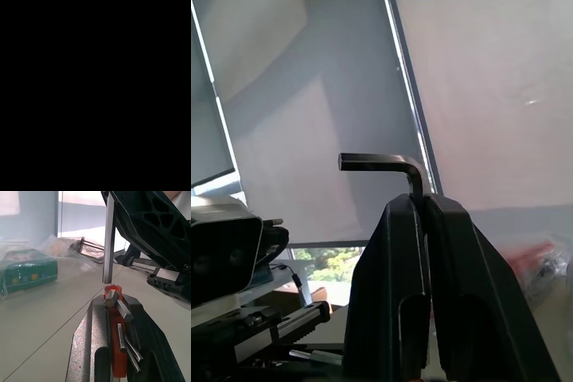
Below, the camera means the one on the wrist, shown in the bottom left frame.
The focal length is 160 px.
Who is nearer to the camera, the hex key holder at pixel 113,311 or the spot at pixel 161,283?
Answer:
The hex key holder at pixel 113,311
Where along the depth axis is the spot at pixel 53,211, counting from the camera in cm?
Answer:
95.2 centimetres
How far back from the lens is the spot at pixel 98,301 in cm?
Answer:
8.5 centimetres
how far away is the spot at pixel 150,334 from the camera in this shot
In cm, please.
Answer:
6.4 centimetres
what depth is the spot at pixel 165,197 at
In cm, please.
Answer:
7.6 centimetres
